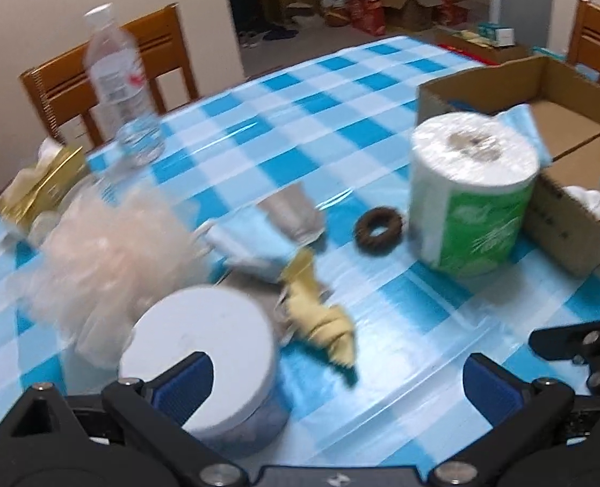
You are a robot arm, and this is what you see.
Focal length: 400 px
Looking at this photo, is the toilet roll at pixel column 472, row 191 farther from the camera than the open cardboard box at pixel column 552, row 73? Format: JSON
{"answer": false}
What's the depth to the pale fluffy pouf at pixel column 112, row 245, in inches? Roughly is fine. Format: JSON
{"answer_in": 10}
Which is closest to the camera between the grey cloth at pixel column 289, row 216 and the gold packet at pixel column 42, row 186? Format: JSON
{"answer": "grey cloth"}
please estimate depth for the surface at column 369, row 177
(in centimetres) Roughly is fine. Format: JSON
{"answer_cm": 42}
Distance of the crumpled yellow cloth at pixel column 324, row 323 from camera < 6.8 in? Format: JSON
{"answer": false}
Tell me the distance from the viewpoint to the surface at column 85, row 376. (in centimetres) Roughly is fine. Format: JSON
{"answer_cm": 30}
